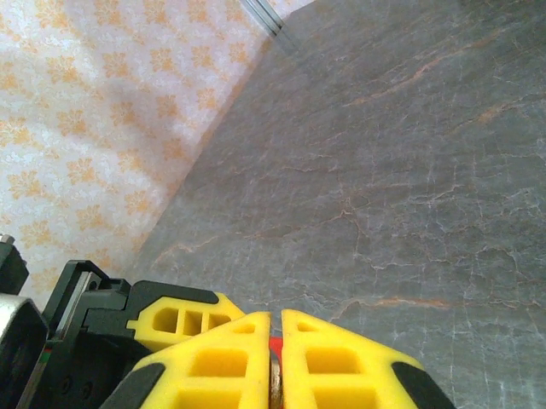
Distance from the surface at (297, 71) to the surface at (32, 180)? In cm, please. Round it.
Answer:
52cm
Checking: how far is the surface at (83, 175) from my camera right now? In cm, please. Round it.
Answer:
65cm
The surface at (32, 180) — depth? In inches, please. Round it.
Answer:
24in
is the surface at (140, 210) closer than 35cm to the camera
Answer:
no
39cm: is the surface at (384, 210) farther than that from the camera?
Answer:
no
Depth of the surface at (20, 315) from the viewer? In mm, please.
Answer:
96mm
